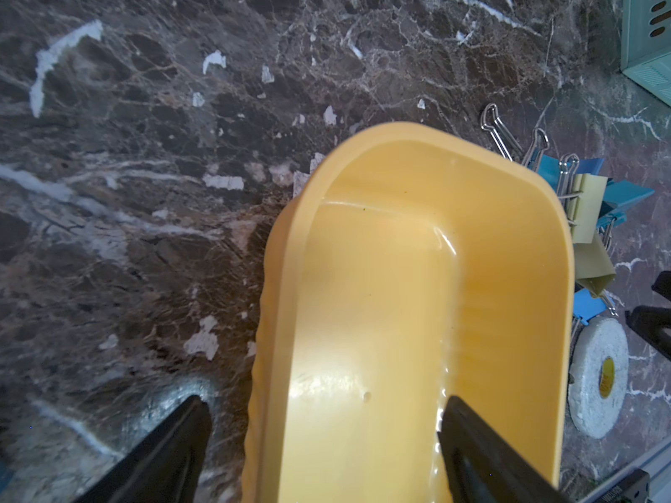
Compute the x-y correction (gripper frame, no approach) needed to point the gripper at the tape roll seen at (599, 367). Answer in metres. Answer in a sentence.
To center the tape roll seen at (599, 367) on the tool axis, the gripper moves 0.279 metres to the right and 0.142 metres down.
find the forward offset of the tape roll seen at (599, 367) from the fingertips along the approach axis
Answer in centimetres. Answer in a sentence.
Measured along the approach axis, the fingertips are short of the tape roll seen at (599, 367) by 14.2 centimetres.
